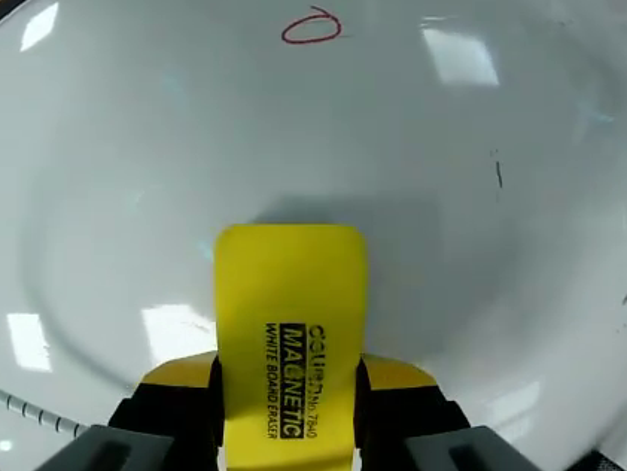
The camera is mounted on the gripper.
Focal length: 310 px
The 3D distance between the point at x=213, y=5 and the eraser at x=295, y=351 comes to 17.1 centimetres.
The nearer to the camera, of the point at x=276, y=346 and the point at x=213, y=5, is the point at x=276, y=346.
The camera sees the point at x=61, y=24 at a depth of 13.0 centimetres.
The point at x=61, y=24 lies at a distance from the point at x=522, y=240 of about 31.7 centimetres.
Comparing the eraser at x=295, y=351 and the point at x=522, y=240, the smaller distance from the camera belongs to the eraser at x=295, y=351.
Seen from the camera, the point at x=246, y=222 lies at a depth of 12.6 centimetres.
The point at x=352, y=48 lies at roughly 12.9 centimetres from the camera.
Going straight from the point at x=457, y=318 to the point at x=276, y=346 covers 8.2 centimetres.
